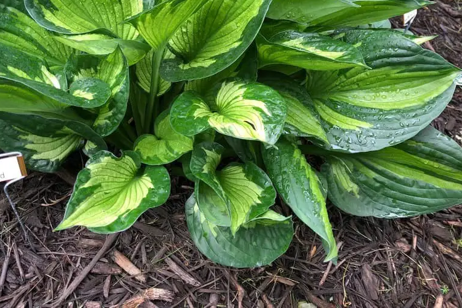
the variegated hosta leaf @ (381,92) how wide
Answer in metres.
The physical width of the variegated hosta leaf @ (381,92) comes out to 0.144 m.

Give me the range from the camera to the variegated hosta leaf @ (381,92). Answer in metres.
The camera sees the variegated hosta leaf @ (381,92) at a depth of 0.688 m.

